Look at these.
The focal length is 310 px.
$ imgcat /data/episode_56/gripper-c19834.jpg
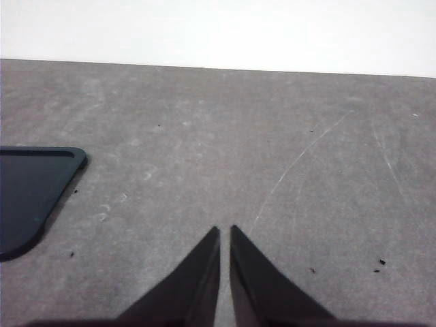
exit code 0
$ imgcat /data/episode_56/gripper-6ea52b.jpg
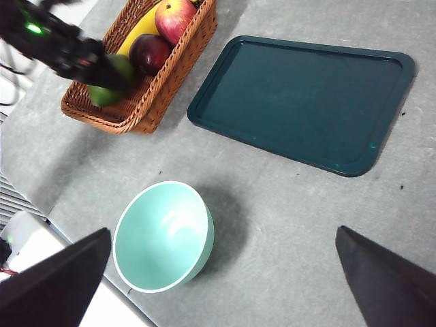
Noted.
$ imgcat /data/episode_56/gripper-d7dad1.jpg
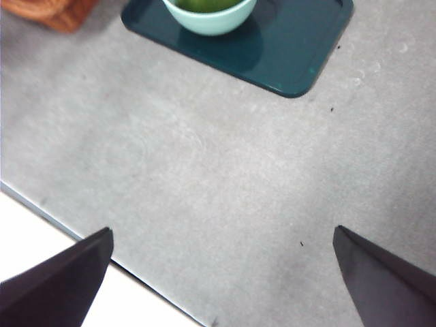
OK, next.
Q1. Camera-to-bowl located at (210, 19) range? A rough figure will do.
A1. Roughly 13 inches.

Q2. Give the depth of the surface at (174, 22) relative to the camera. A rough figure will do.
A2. Roughly 16 inches.

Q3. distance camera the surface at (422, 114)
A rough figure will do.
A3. Roughly 13 inches.

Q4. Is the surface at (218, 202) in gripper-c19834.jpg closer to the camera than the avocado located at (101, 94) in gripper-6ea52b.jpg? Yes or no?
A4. Yes.

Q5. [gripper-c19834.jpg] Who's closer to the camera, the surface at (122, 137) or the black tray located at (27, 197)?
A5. The black tray located at (27, 197).

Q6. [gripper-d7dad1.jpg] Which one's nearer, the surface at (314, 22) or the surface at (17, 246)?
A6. The surface at (17, 246).

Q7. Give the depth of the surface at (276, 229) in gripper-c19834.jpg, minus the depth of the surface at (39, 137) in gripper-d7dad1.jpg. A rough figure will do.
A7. -3 inches.

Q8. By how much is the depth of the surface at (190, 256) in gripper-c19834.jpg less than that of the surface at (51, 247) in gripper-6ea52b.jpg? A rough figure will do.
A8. 15 inches.

